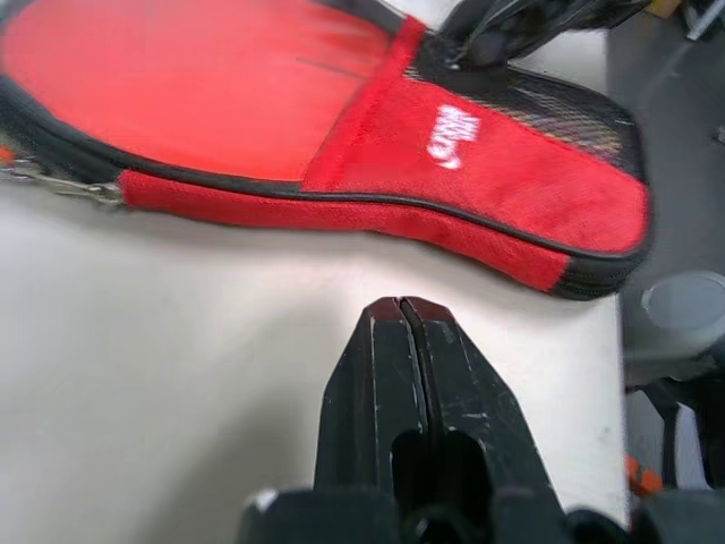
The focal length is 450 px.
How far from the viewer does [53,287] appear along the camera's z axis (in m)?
0.12

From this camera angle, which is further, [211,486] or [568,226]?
[568,226]

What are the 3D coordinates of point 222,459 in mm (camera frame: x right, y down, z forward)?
(-34, 45, 110)

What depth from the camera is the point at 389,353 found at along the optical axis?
6.9cm

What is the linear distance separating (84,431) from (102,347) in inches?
0.86

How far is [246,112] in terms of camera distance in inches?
5.99

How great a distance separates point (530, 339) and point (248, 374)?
9.0 centimetres

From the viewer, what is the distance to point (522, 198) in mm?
148

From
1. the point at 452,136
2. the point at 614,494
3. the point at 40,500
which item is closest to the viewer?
the point at 40,500

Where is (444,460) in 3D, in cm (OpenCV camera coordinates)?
(1.1, 2.5, 6.1)

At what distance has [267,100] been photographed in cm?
15.8

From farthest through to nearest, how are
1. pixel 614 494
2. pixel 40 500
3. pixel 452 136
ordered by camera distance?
pixel 452 136 > pixel 614 494 > pixel 40 500

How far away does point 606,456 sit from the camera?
0.13 m

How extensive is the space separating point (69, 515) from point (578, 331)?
154mm

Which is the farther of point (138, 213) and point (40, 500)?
point (138, 213)

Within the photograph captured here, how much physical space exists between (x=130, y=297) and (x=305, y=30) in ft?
0.44

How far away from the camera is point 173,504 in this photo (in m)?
0.10

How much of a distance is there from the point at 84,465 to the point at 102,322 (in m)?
0.04

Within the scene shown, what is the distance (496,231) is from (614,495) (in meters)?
0.08

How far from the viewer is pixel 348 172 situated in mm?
142

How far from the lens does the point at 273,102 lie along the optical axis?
158 mm

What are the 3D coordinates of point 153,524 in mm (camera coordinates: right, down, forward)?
(-47, 56, 100)
